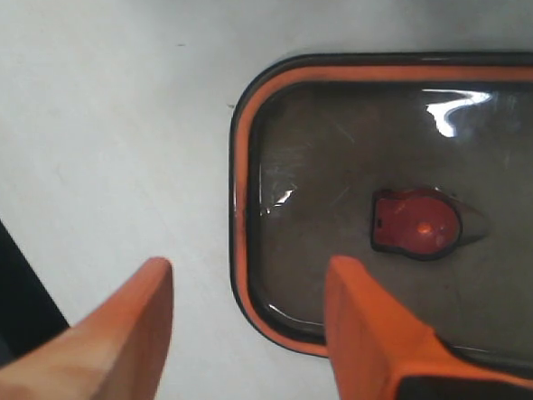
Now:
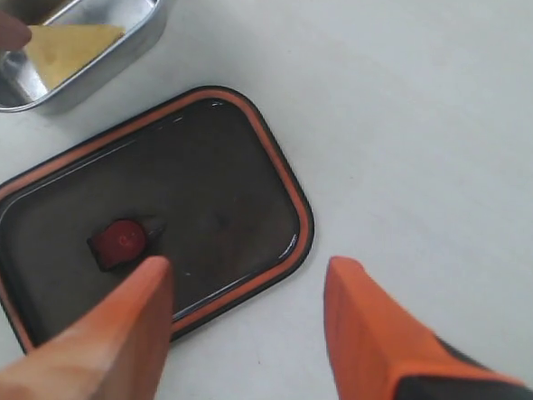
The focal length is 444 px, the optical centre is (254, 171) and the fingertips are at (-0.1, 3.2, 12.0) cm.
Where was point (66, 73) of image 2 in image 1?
out of view
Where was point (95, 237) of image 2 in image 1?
[386, 197]
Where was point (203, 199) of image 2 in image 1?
out of view
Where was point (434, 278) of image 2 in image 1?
out of view
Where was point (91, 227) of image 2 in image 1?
[385, 180]
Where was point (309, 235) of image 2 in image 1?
out of view
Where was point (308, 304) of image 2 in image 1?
out of view
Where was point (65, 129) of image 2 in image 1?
[431, 12]
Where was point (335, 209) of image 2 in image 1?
out of view
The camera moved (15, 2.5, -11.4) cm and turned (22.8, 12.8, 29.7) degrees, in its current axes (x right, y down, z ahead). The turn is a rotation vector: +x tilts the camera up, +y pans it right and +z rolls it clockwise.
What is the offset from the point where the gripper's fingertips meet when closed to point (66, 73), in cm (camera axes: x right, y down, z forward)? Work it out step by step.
Match in image 1: out of view, so can't triangulate
Depth ≈ 32.0 cm
Right of the camera ≈ -13.4 cm
Down from the camera ≈ -7.0 cm
Offset = (right, down, depth) − fingertips = (-13.4, -7.0, 32.0) − (-0.1, 3.2, 12.0) = (-13.3, -10.2, 20.0) cm
Between the fingers? no
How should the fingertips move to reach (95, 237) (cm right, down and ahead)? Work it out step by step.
Match in image 1: (386, 197)
Lens distortion: small
With the camera's turn undone = (386, 197) rotated by (-22.8, -12.8, -29.7) degrees = (334, 326)
Shift in x = 334 − 95 = 239 px
Pixels from centre = 334 − 254 = 80 px
Depth = (focal length × move right − pixels from centre × move ahead) / shift = (444 × 15 − 80 × (-11.4)) / 239 = (6660 − (-912)) / 239 = 7572 / 239 = 31.7 cm
Right of the camera = (x − centre x) × depth / focal length = (95 − 254) × 31.7 / 444 = -11.4 cm
Down from the camera = (y − centre y) × depth / focal length = (237 − 171) × 31.7 / 444 = 4.7 cm
Offset = (right, down, depth) − fingertips = (-11.4, 4.7, 31.7) − (-0.1, 3.2, 12.0) = (-11.3, 1.5, 19.7) cm
Between the fingers? no
